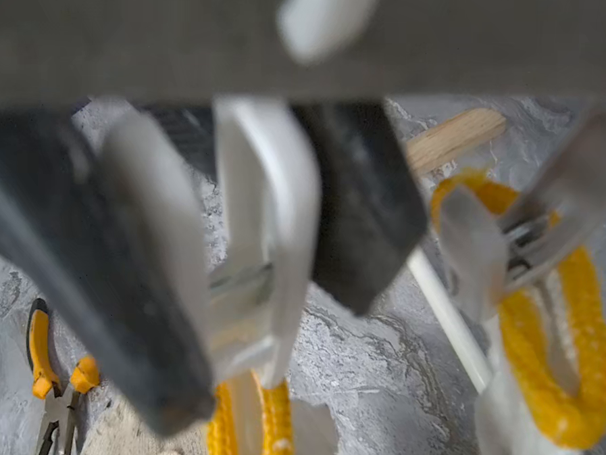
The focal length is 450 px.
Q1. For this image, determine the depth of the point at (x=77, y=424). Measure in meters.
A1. Around 0.35 meters

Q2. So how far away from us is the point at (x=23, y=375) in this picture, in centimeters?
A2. Around 39 centimeters

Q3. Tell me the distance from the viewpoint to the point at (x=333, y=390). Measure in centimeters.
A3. Around 31 centimeters

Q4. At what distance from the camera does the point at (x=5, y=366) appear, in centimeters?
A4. Around 40 centimeters

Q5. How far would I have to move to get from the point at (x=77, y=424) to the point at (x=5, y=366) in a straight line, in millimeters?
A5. Around 120 millimeters

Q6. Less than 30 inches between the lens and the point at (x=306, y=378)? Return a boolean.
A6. True

